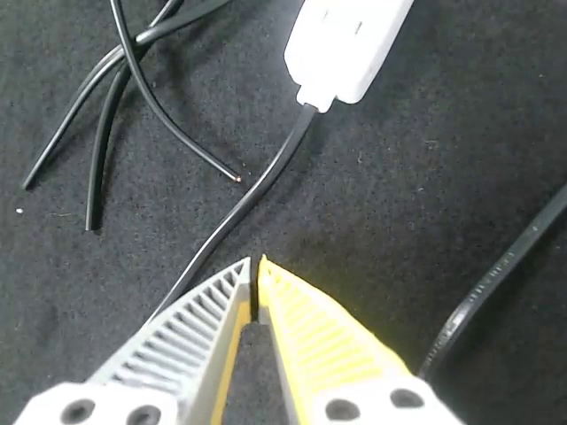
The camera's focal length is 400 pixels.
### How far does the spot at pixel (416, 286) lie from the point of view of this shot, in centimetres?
13.1

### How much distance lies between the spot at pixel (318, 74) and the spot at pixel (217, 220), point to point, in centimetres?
6.2

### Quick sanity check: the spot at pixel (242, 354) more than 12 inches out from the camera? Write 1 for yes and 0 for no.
0

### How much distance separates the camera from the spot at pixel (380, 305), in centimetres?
13.3

